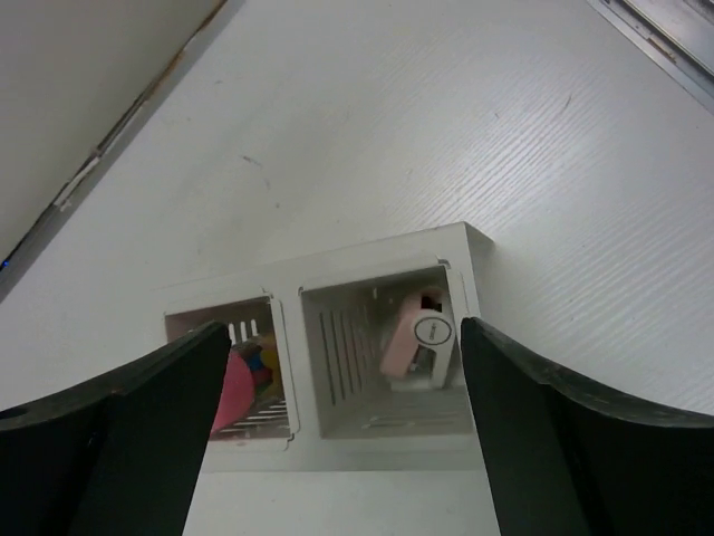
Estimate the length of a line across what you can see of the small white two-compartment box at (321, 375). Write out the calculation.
True size ≈ 10.7 cm
Edge pixels: (320, 253), (323, 469)
Size in the image = √((323 − 320)² + (469 − 253)²) = 216 px
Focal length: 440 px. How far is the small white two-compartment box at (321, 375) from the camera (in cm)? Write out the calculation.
Depth = focal length × true size / size in the image = 440 × 10.7 / 216 = 21.8 cm
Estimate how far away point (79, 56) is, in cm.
39.1
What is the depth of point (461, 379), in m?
0.304
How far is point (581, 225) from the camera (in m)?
0.294
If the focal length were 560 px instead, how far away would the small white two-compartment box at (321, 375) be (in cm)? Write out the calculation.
Depth = focal length × true size / size in the image = 560 × 10.7 / 216 = 27.7 cm
